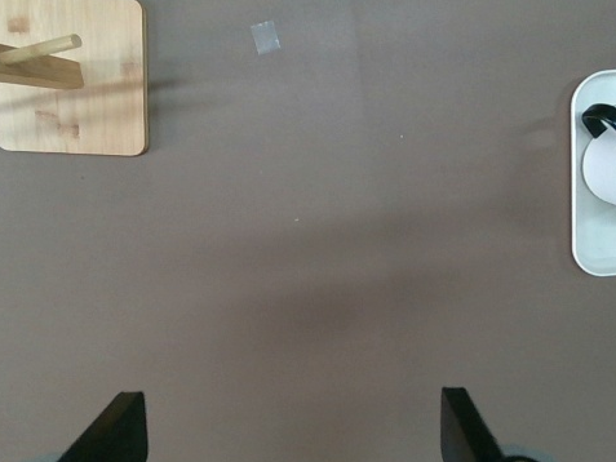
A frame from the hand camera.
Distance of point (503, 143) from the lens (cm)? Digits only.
52.0
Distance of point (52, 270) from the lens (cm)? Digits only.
57.8
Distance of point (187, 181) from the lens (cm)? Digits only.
54.8
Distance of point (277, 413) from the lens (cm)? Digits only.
59.8
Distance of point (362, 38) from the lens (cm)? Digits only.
50.7
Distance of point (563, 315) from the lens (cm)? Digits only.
55.5
